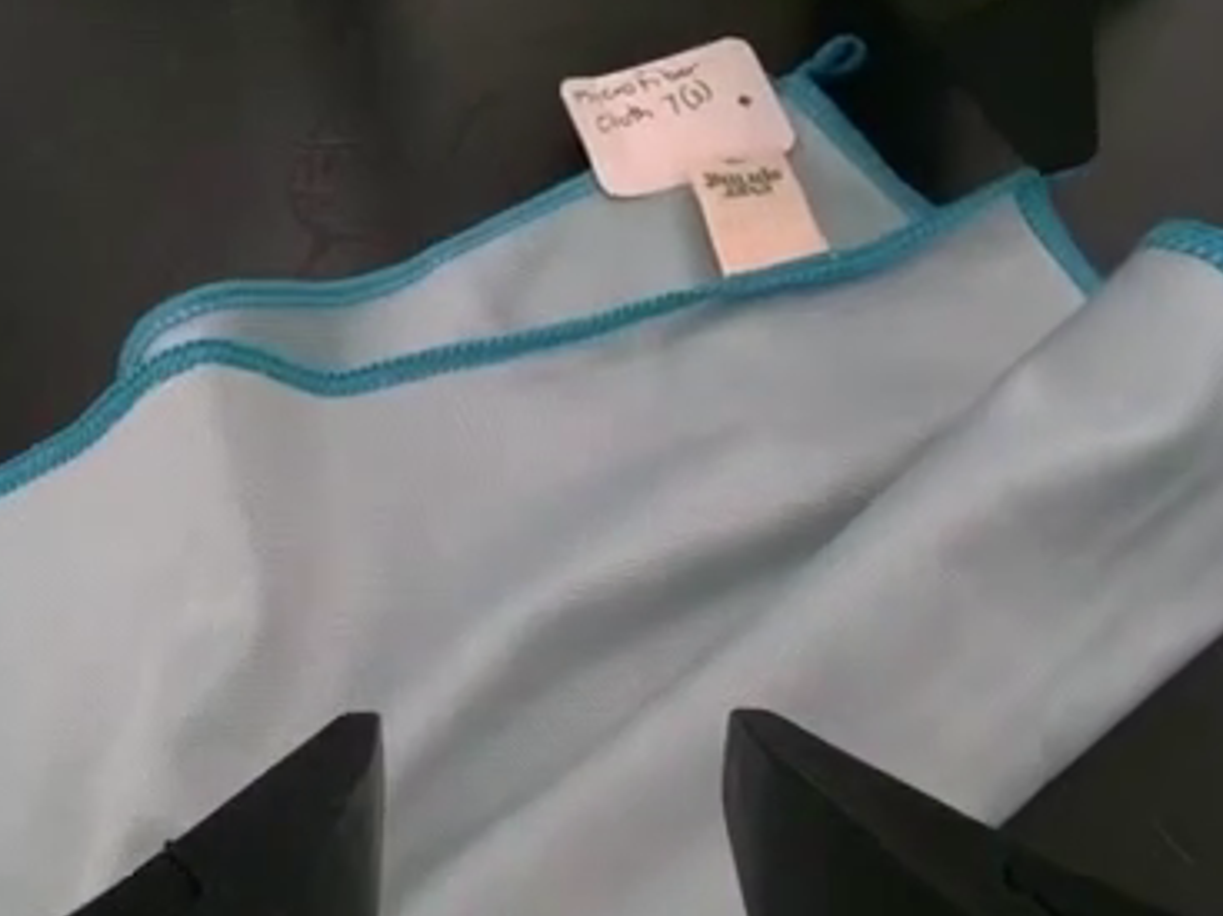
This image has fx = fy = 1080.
Operator: Range to the white tag in cm? Roughly is fine. Tell me briefly.
Robot: It's about 26 centimetres away.
Operator: How much length does the white tag have in cm? Roughly is fine. Tell me briefly.
Robot: About 5 centimetres.
